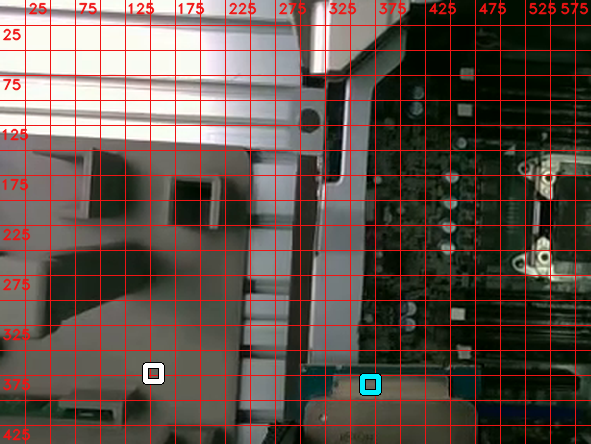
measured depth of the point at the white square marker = 37.8 cm
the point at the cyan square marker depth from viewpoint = 15.5 cm
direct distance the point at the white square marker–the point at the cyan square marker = 25.0 cm
